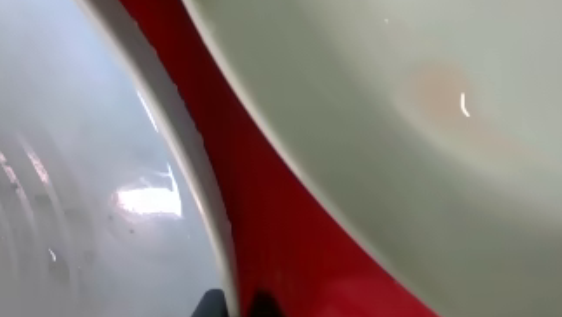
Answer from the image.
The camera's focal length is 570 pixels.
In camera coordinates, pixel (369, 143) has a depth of 93 mm.
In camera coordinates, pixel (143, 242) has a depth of 101 mm.
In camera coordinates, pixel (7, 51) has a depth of 91 mm.
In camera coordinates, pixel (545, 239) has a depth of 96 mm.
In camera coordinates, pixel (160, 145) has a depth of 92 mm.
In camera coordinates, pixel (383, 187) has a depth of 95 mm.
